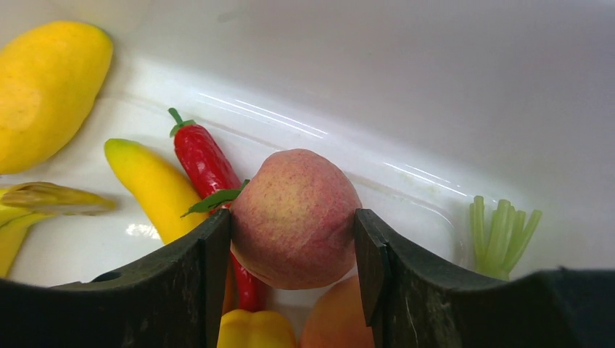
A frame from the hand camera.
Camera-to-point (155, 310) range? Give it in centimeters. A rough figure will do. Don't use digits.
seven centimetres
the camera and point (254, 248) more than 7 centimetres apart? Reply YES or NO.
YES
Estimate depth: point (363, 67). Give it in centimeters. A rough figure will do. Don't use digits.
seventeen centimetres
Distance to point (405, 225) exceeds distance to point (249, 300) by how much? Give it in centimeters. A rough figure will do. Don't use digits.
three centimetres
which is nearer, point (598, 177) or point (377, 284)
point (377, 284)
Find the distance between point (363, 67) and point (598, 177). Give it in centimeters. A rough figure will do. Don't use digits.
twelve centimetres
